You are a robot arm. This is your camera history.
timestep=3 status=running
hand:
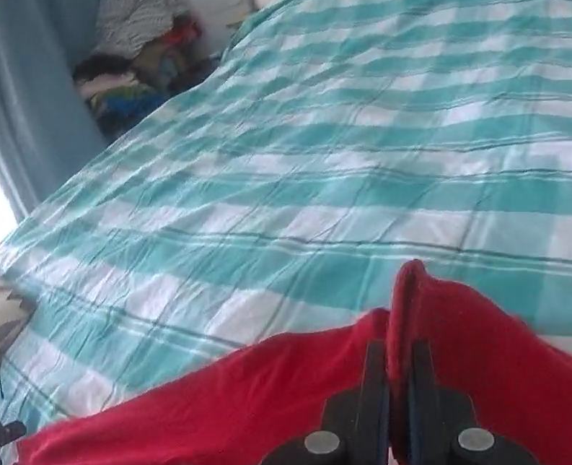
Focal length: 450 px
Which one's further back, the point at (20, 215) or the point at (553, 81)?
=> the point at (20, 215)
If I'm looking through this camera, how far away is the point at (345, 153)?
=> 749 millimetres
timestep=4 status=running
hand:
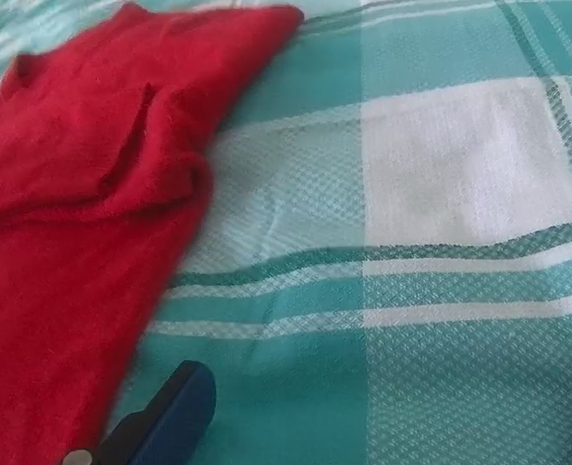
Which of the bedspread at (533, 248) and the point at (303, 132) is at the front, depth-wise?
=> the bedspread at (533, 248)
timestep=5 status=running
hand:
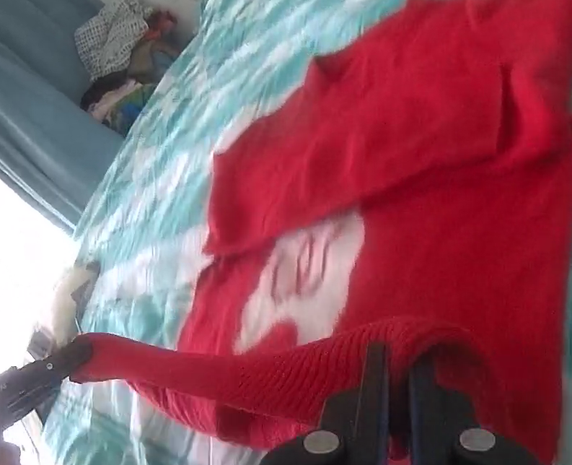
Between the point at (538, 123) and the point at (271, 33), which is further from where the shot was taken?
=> the point at (271, 33)
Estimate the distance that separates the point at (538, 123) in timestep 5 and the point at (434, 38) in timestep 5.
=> 146 millimetres
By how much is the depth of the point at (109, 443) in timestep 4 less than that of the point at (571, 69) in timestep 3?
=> 634 millimetres
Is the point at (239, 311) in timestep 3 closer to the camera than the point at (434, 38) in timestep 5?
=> no
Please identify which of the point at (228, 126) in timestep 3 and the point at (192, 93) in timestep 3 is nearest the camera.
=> the point at (228, 126) in timestep 3
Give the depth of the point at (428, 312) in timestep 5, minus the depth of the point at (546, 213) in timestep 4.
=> 82 millimetres
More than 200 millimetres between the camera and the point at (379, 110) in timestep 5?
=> yes
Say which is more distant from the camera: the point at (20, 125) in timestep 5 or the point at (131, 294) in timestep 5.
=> the point at (20, 125) in timestep 5
